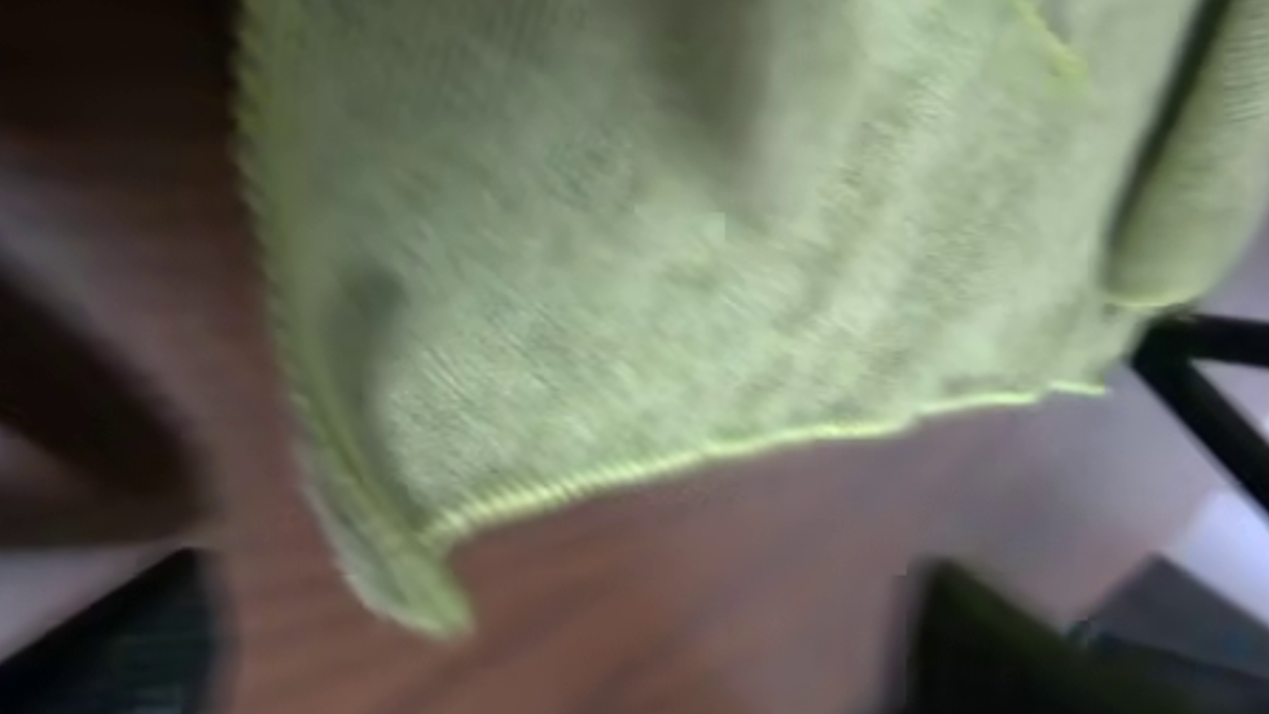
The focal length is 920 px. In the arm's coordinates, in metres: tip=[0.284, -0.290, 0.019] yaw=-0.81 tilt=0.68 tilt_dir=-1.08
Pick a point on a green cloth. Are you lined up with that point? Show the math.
Green cloth: pixel (786, 69)
Going straight down, the gripper lands at: (415, 454)
Gap right in the image ≈ 0.060 m
Gap up in the image ≈ 0.034 m
Image right, in the arm's axes = (cos(yaw), sin(yaw)) = (cos(-0.81), sin(-0.81)) = (0.689, -0.724)
Image up, in the arm's axes = (-sin(yaw), cos(yaw)) = (0.724, 0.689)
Move = gap right × image right + gap up × image up = 0.060 × (0.689, -0.724) + 0.034 × (0.724, 0.689) = (0.066, -0.020) m
Goal = tip + move = (0.284, -0.290) + (0.066, -0.020) = (0.350, -0.310) m
Length of the move = √(0.066² + (-0.020)²) = 0.069 m
Lined up (within 0.02 m)? 0.069 ≥ 0.02, so no
